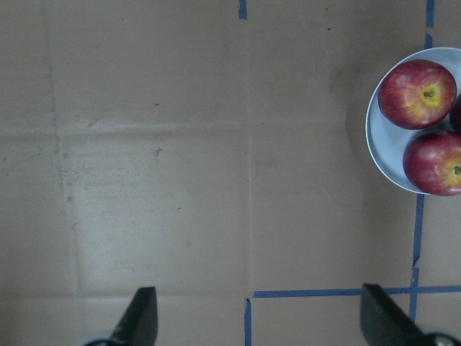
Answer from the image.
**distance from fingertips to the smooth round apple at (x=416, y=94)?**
31.3 centimetres away.

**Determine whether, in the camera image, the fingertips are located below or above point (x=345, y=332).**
In the camera image, the fingertips are above point (x=345, y=332).

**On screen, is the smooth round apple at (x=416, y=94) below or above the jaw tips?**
In the image, the smooth round apple at (x=416, y=94) is above the jaw tips.

